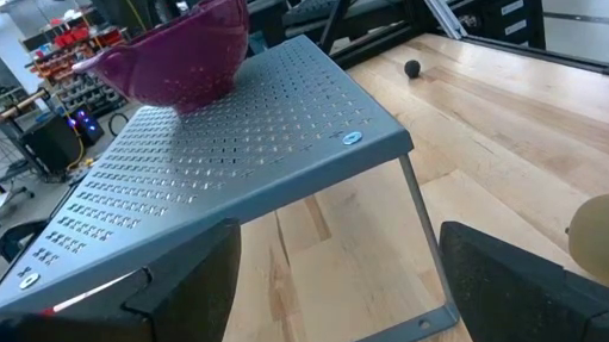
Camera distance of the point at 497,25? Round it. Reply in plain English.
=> Maybe 78 centimetres.
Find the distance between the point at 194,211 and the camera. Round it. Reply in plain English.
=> Somewhere near 17 centimetres.
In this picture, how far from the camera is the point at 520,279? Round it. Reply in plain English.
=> Estimated at 7 centimetres.
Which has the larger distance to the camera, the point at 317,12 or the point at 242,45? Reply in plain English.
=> The point at 317,12 is deeper.
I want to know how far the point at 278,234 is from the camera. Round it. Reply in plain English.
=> Maybe 38 centimetres.
